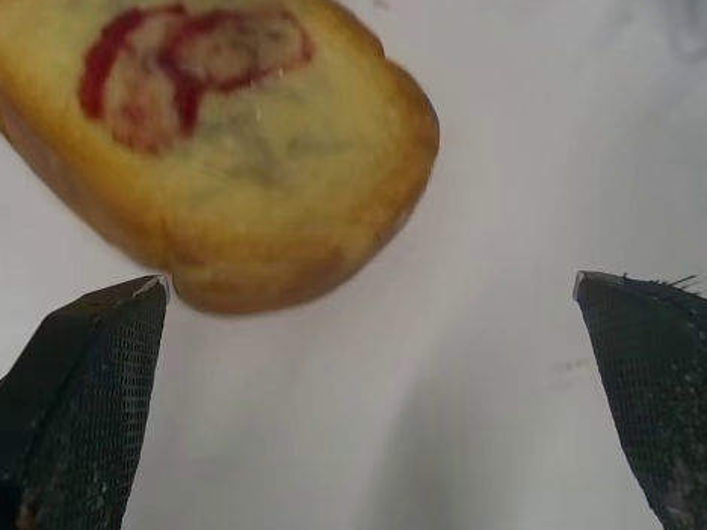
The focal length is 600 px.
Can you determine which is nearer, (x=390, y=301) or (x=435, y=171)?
(x=390, y=301)

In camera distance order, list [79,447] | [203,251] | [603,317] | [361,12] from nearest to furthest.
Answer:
1. [79,447]
2. [603,317]
3. [203,251]
4. [361,12]

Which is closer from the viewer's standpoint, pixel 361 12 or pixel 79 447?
pixel 79 447

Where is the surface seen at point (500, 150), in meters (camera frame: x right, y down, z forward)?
(0.050, -0.039, 0.203)

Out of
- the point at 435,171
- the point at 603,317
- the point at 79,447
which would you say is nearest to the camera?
the point at 79,447

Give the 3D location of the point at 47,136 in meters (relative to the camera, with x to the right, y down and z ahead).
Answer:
(-0.076, -0.032, 0.143)

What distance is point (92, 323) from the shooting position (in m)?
0.07

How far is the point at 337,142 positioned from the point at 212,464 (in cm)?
8.9

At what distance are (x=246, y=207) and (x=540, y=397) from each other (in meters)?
0.09

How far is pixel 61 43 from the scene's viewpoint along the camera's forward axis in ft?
0.52

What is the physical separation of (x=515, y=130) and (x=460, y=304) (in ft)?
0.25

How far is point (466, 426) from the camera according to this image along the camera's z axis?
0.489ft

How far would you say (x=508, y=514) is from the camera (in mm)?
140

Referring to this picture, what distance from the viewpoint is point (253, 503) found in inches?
5.03

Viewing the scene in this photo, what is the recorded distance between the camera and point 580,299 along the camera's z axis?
0.10 meters

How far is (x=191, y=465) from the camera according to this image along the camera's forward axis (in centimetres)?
12.8

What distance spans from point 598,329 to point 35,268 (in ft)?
0.41

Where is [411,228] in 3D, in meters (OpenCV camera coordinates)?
(0.017, -0.011, 0.178)

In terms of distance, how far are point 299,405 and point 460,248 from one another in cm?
6.8

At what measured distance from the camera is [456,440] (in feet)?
0.48

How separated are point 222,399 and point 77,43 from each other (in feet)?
0.35

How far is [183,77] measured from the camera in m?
0.16
